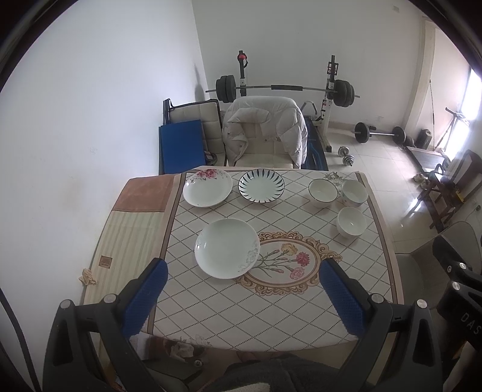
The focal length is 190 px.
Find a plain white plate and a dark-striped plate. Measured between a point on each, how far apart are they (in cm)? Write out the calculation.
Plain white plate: pixel (226, 248), depth ~ 58.9 cm
Dark-striped plate: pixel (260, 185), depth ~ 73.5 cm
Offset in the image plane ~ 24.9 cm
Depth offset = 73.5 - 58.9 = 14.6 cm
Total distance = sqrt(offset in the image plane**2 + depth offset**2) = sqrt(24.9**2 + 14.6**2) = 28.9 cm
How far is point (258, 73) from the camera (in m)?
1.770
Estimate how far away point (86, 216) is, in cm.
56.4
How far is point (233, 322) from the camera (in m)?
0.447
